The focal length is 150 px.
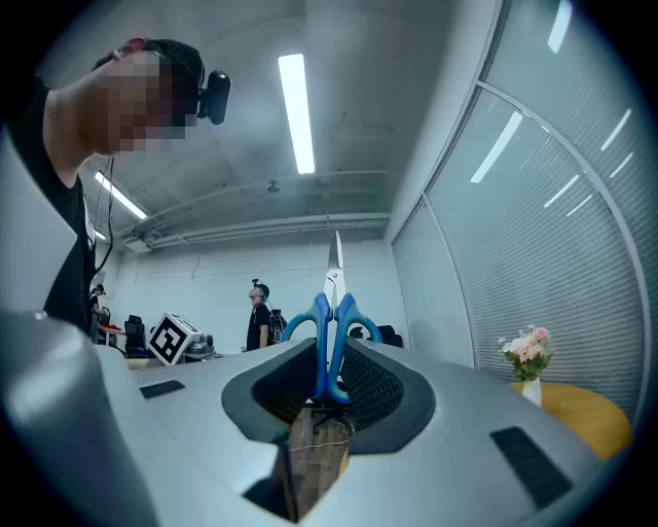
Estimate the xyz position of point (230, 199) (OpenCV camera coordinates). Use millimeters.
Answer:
(-1871, -1211, 2538)

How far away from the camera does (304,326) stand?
2246mm

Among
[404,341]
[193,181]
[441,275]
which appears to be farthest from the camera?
[193,181]

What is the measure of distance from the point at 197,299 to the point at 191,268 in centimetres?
75.9

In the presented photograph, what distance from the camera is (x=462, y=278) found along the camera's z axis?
1008 millimetres

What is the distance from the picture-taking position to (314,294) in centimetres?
242.4

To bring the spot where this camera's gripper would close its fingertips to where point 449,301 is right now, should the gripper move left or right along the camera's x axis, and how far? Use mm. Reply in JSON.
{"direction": "right", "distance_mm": 1062}

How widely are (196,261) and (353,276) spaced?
325.4cm

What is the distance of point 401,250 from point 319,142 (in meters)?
1.97

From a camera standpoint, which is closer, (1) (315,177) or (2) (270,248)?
(1) (315,177)

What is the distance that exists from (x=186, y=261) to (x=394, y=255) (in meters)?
4.24

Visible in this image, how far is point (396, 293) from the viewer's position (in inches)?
88.53

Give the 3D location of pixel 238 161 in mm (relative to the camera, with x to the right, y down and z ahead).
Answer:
(-1523, -1697, 2094)

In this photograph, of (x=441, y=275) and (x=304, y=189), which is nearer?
(x=441, y=275)

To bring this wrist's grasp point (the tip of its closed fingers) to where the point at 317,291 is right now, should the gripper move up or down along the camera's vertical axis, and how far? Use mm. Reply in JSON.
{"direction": "down", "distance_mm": 403}

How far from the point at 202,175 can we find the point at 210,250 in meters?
1.52

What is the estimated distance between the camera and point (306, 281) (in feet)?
8.24

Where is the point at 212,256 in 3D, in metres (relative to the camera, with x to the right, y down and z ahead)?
(-2.420, -0.129, 2.767)

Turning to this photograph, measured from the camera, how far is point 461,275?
1.02 metres

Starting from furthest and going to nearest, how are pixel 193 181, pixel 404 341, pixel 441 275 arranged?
1. pixel 193 181
2. pixel 404 341
3. pixel 441 275

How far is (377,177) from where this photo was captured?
2353mm

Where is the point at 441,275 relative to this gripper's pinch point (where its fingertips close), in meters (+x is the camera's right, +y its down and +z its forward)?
(1.048, 0.061, 1.157)

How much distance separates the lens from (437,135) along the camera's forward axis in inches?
38.36

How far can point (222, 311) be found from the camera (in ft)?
7.71

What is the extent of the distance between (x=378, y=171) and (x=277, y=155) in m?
1.59

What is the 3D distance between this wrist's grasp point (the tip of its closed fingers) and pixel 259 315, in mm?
1813

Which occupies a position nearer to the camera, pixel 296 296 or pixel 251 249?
pixel 296 296
